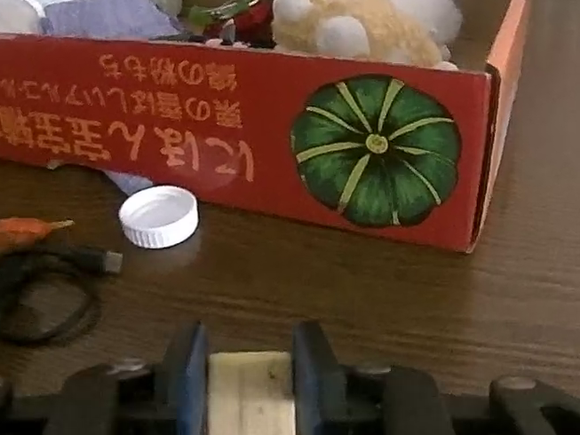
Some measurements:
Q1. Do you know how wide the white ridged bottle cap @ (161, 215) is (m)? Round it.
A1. It's about 0.03 m across.

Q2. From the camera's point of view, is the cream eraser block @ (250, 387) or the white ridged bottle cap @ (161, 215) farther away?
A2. Probably the white ridged bottle cap.

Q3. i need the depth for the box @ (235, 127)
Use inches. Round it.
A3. Around 10 in.

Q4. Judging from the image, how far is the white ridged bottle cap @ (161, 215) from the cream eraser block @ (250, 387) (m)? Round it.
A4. approx 0.14 m

